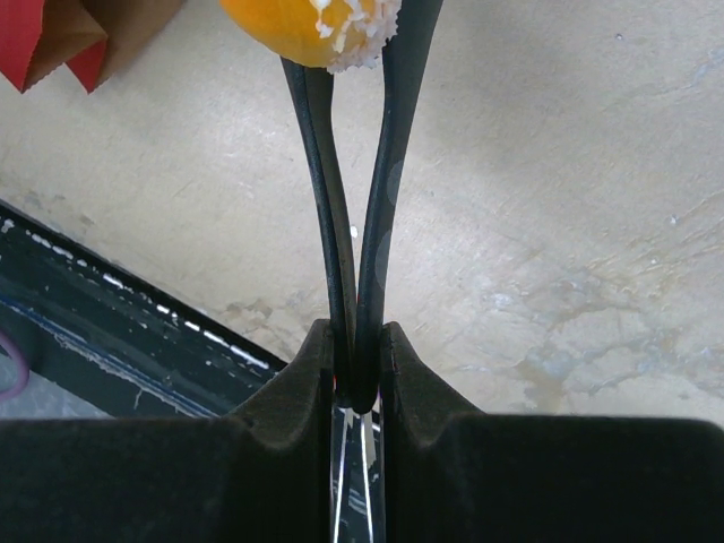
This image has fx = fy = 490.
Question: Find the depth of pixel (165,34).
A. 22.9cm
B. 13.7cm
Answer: A

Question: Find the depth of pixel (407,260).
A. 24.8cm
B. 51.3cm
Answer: A

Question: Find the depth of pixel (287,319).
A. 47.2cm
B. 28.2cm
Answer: B

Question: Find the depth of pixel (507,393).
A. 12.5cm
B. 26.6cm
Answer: B

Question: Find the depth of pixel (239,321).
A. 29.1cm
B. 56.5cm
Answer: A

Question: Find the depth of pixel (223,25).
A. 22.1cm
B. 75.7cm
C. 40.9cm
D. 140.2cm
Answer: A

